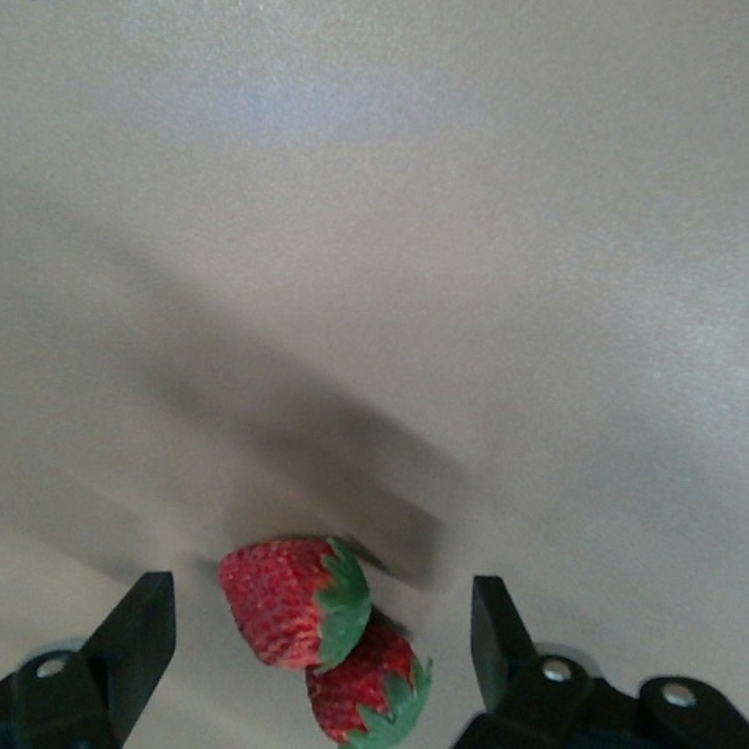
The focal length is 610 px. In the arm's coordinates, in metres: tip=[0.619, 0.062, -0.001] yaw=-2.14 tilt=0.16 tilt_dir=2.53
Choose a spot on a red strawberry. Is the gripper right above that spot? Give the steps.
Red strawberry: at (295, 592)
Going straight down, the gripper lands at: (327, 596)
Gap right in the picture ≈ -0.006 m
Gap up in the picture ≈ 0.016 m
Picture right, in the arm's axes = (cos(yaw), sin(yaw)) = (cos(-2.14), sin(-2.14)) = (-0.539, -0.842)
Picture up, in the arm's axes = (-sin(yaw), cos(yaw)) = (0.842, -0.539)
Move = gap right × picture right + gap up × picture up = -0.006 × (-0.539, -0.842) + 0.016 × (0.842, -0.539) = (0.017, -0.004) m
New position = tip + move = (0.619, 0.062) + (0.017, -0.004) = (0.636, 0.058) m
Distance to move = √(0.017² + (-0.004)²) = 0.017 m
Lined up (within 0.02 m)? 0.017 < 0.02, so yes
